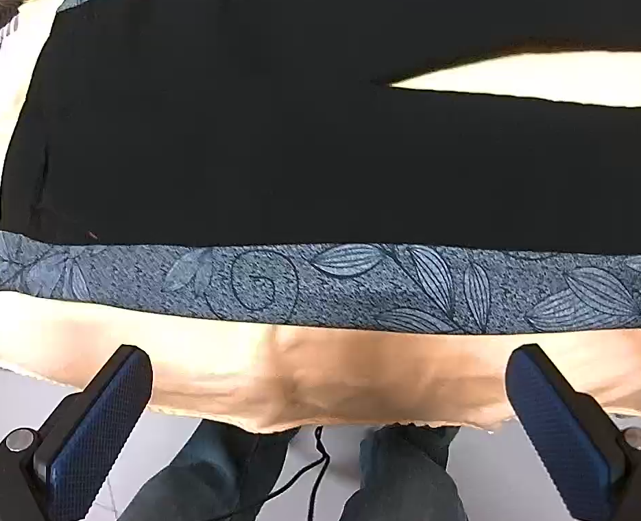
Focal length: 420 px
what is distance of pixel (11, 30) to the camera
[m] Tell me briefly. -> Approximately 0.416 m.
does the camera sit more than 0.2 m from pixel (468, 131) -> yes
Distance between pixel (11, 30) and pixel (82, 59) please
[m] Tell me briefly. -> Roughly 0.239 m.
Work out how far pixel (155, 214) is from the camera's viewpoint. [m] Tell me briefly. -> Looks like 0.319 m.
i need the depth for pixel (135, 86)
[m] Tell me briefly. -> About 0.337 m from the camera.
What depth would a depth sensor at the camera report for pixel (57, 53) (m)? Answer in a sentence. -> Pixel (57, 53) sits about 0.360 m away.
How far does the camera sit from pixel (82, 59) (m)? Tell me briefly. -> Roughly 0.352 m from the viewpoint.
